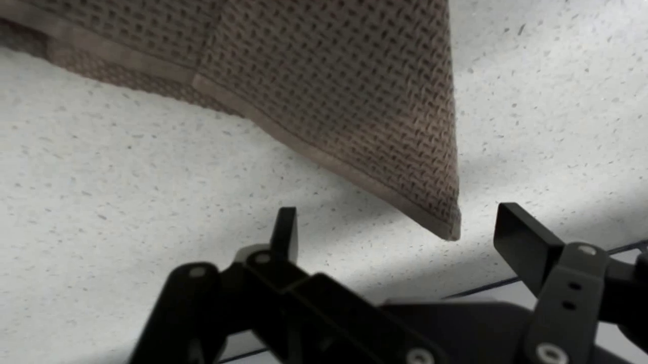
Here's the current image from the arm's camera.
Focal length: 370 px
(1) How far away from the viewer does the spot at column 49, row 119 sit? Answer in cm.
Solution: 15.7 cm or so.
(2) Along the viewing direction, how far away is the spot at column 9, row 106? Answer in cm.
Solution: Roughly 15.1 cm from the viewpoint.
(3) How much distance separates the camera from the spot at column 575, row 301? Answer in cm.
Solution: Close to 8.4 cm.
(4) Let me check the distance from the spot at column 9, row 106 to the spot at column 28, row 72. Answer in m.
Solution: Estimated: 0.021 m.
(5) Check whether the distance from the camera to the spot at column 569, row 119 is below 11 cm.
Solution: No
